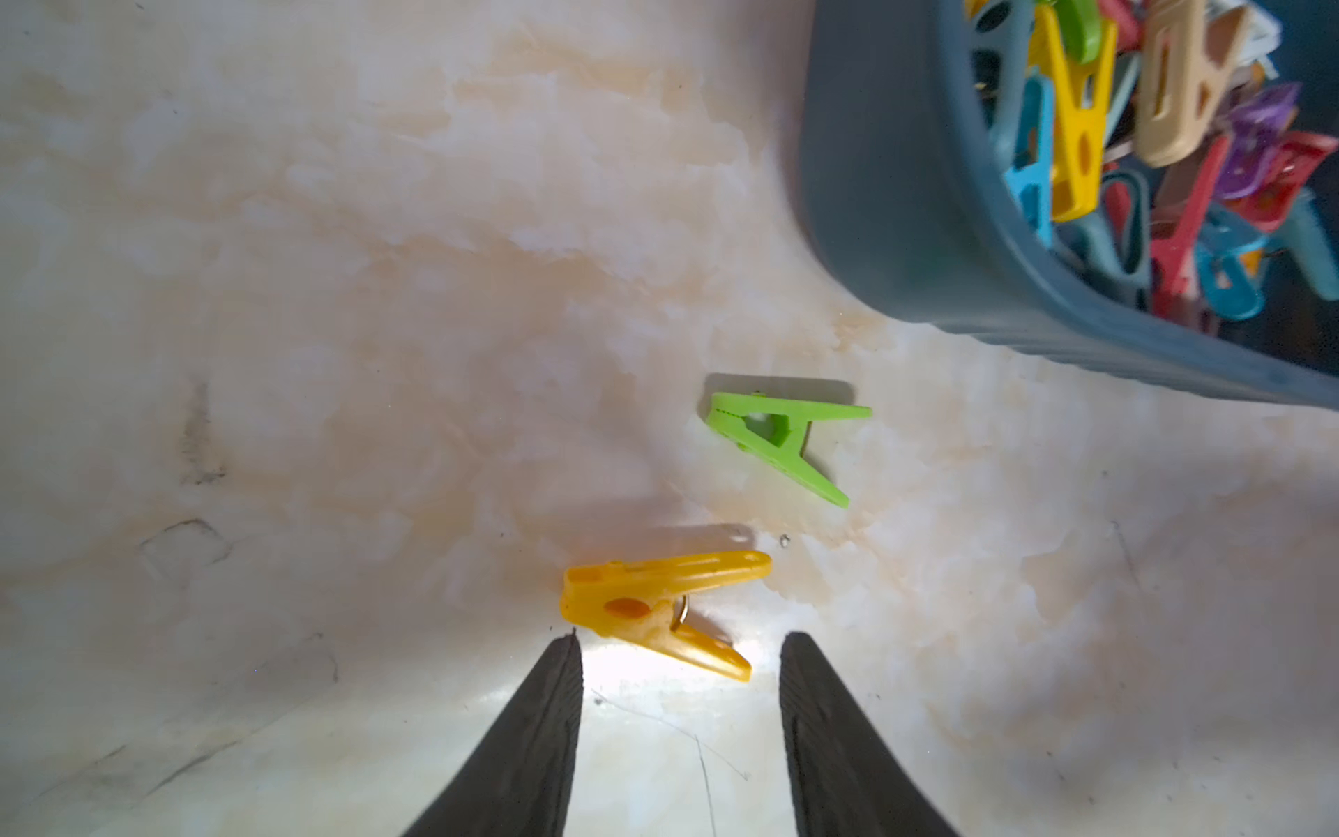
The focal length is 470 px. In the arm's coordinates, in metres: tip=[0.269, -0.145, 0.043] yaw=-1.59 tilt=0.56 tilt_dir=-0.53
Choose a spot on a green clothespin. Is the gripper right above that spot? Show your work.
Green clothespin: at (778, 448)
Going straight down, the gripper lands at: (649, 628)
Offset right in the picture ≈ 0.036 m
Offset up in the picture ≈ 0.040 m
Picture right, in the arm's axes = (cos(yaw), sin(yaw)) = (cos(-1.59), sin(-1.59)) = (-0.019, -1.000)
Picture up, in the arm's axes = (-sin(yaw), cos(yaw)) = (1.000, -0.019)
Move = offset right * picture right + offset up * picture up = 0.036 * (-0.019, -1.000) + 0.040 * (1.000, -0.019) = (0.039, -0.037) m
Target = tip + move = (0.269, -0.145) + (0.039, -0.037) = (0.308, -0.182) m
Distance to move = sqrt(0.039^2 + (-0.037)^2) = 0.054 m
Lined up (within 0.02 m)? 0.054 >= 0.02, so no
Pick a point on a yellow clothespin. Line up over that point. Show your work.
Yellow clothespin: at (621, 597)
Going straight down, the gripper lands at: (649, 628)
Offset right in the picture ≈ -0.007 m
Offset up in the picture ≈ 0.008 m
Picture right, in the arm's axes = (cos(yaw), sin(yaw)) = (cos(-1.59), sin(-1.59)) = (-0.019, -1.000)
Picture up, in the arm's axes = (-sin(yaw), cos(yaw)) = (1.000, -0.019)
Move = offset right * picture right + offset up * picture up = -0.007 * (-0.019, -1.000) + 0.008 * (1.000, -0.019) = (0.008, 0.007) m
Target = tip + move = (0.269, -0.145) + (0.008, 0.007) = (0.277, -0.138) m
Distance to move = sqrt(0.008^2 + 0.007^2) = 0.011 m
Already lined up (within 0.02 m)? 0.011 < 0.02, so yes
